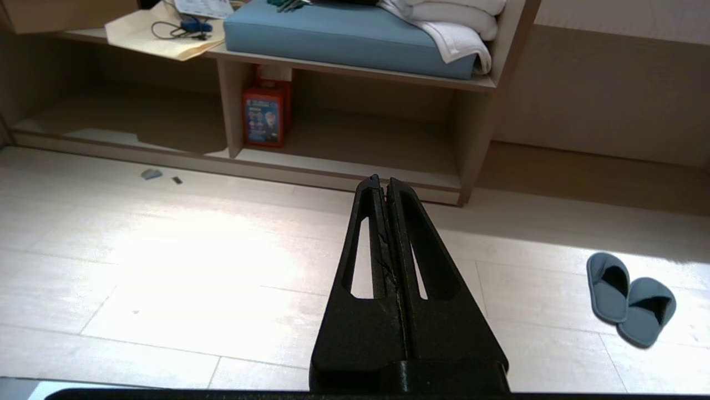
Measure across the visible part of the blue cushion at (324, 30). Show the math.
Physical size: about 57.8 cm
Edges: (226, 19), (435, 44)
Apparent size = sqrt((435 - 226)^2 + (44 - 19)^2) = 210 px
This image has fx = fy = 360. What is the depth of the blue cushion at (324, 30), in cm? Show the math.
Depth = focal length * physical size / apparent size = 360 * 57.8 / 210 = 99.1 cm
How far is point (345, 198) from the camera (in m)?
1.217
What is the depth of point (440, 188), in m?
1.209
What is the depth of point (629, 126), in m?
1.542
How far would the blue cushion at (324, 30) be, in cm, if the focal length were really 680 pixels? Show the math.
Depth = focal length * physical size / apparent size = 680 * 57.8 / 210 = 187.2 cm
